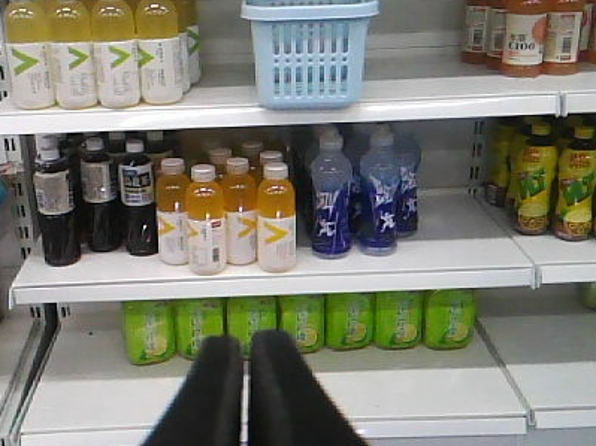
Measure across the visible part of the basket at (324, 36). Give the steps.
Real size ≈ 16.2 cm
Edges: (252, 40), (366, 35)
Size in the image = √((366 - 252)² + (40 - 35)²) = 114 px
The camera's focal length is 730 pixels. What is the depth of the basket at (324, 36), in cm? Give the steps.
Distance from the camera = focal length × real size / size in the image = 730 × 16.2 / 114 = 103.7 cm
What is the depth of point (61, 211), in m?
1.268
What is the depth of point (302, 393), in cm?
9.8
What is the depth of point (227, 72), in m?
1.363
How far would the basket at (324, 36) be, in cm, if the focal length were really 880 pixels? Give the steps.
Distance from the camera = focal length × real size / size in the image = 880 × 16.2 / 114 = 125.1 cm
